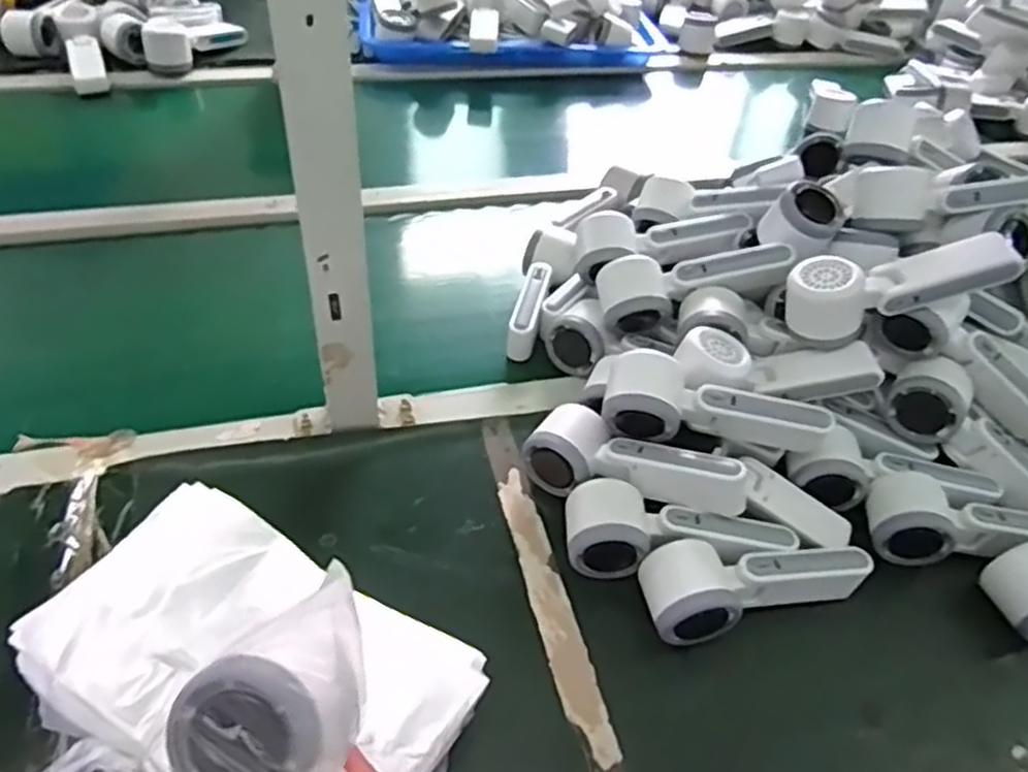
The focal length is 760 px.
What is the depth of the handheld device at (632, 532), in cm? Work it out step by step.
Edges: (565, 530), (794, 532)
Physical size ≈ 17.0 cm
Size in the image = √((794 − 565)² + (532 − 530)²) = 229 px
Depth = focal length × physical size ÷ size in the image = 760 × 17.0 ÷ 229 = 56.4 cm
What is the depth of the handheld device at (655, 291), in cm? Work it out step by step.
Edges: (599, 302), (794, 253)
Physical size ≈ 17.7 cm
Size in the image = √((794 − 599)² + (302 − 253)²) = 201 px
Depth = focal length × physical size ÷ size in the image = 760 × 17.7 ÷ 201 = 66.9 cm
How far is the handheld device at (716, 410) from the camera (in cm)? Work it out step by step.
Edges: (608, 372), (820, 443)
Physical size ≈ 17.1 cm
Size in the image = √((820 − 608)² + (443 − 372)²) = 224 px
Depth = focal length × physical size ÷ size in the image = 760 × 17.1 ÷ 224 = 58.0 cm
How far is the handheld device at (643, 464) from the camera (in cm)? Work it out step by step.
Edges: (523, 444), (748, 472)
Physical size ≈ 17.2 cm
Size in the image = √((748 − 523)² + (472 − 444)²) = 227 px
Depth = focal length × physical size ÷ size in the image = 760 × 17.2 ÷ 227 = 57.6 cm
